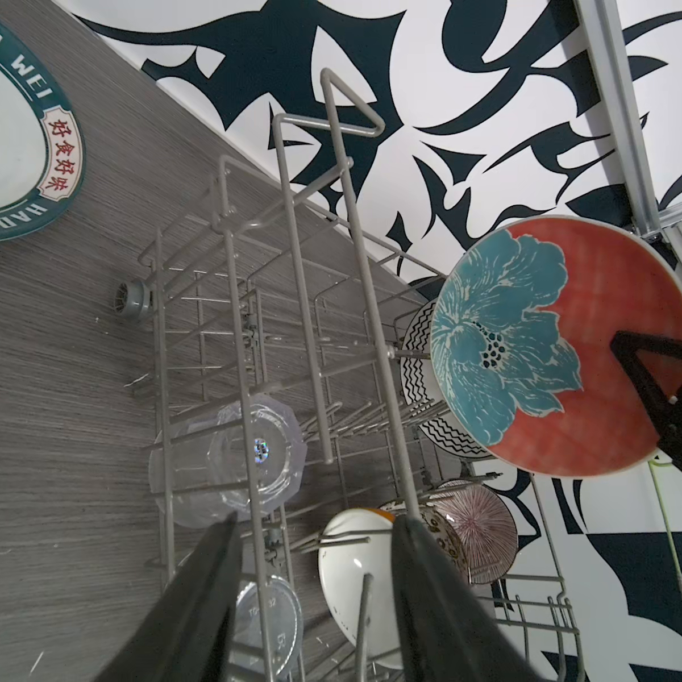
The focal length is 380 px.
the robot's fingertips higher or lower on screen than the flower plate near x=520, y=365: lower
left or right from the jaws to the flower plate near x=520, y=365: right
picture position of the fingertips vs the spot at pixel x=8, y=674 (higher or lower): higher
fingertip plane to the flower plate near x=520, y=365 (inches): 10.1
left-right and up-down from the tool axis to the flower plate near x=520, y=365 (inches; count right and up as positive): [8.2, -4.4]
